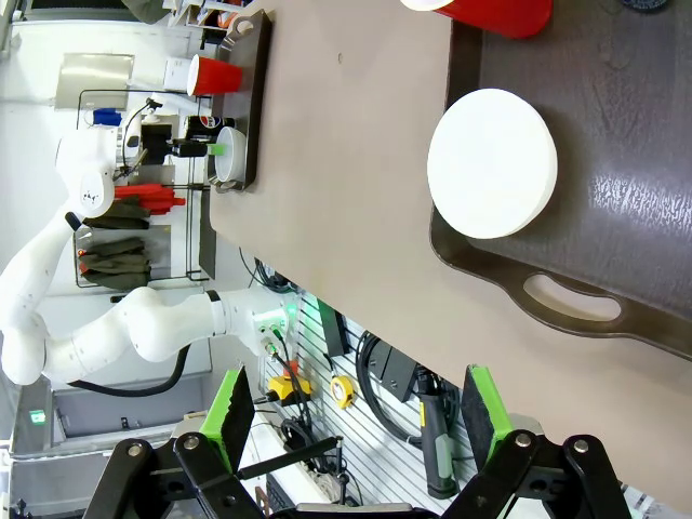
depth at the surface at 584,330:
239 millimetres
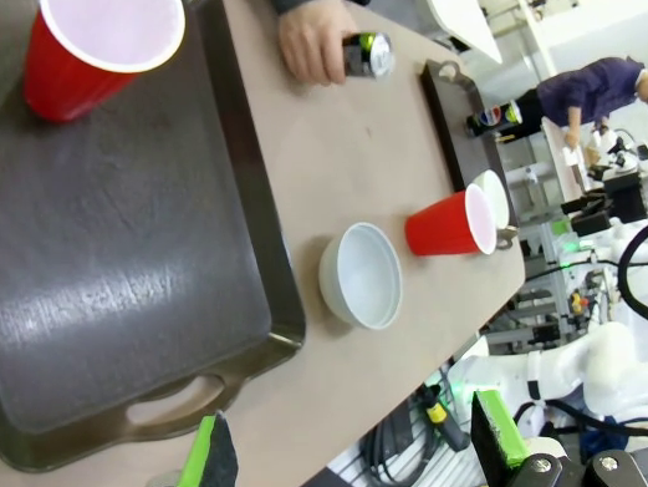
depth at the surface at 51,77:
221 millimetres
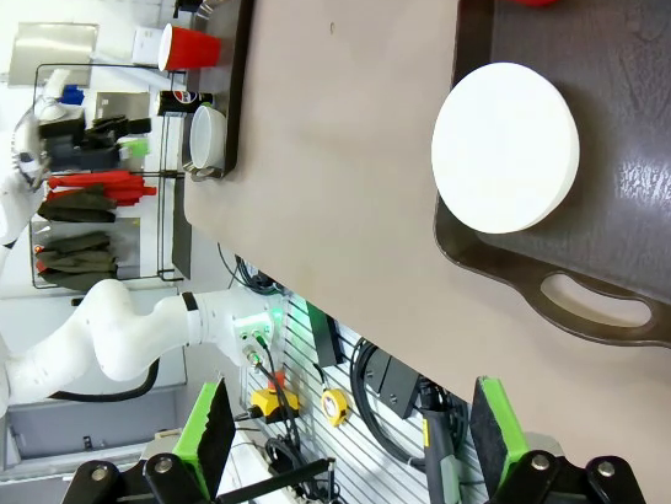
depth at the surface at 341,424:
802 millimetres
